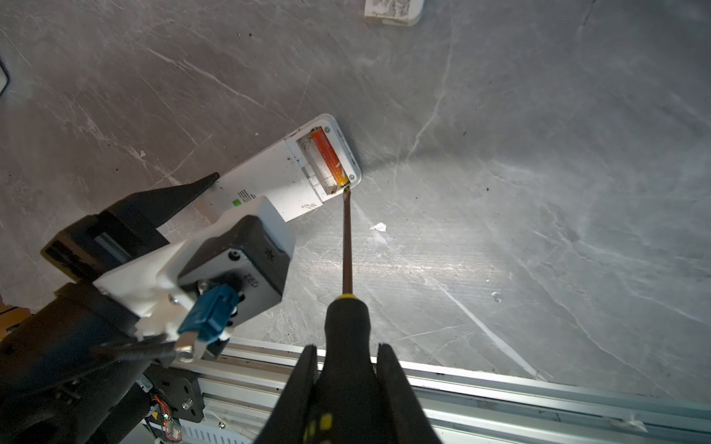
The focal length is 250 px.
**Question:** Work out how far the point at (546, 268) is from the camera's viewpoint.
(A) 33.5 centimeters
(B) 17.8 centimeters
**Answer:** B

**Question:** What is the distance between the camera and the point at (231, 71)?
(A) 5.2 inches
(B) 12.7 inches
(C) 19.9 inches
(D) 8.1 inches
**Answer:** D

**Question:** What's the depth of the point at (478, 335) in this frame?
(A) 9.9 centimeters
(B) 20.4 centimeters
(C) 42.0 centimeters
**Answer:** B

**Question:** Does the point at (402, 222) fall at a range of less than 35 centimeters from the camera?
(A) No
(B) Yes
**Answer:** B

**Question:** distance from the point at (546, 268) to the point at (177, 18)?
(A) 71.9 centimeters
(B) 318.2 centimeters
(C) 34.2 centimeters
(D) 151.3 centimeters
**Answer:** C

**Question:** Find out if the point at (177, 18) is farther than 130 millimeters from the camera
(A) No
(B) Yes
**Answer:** B

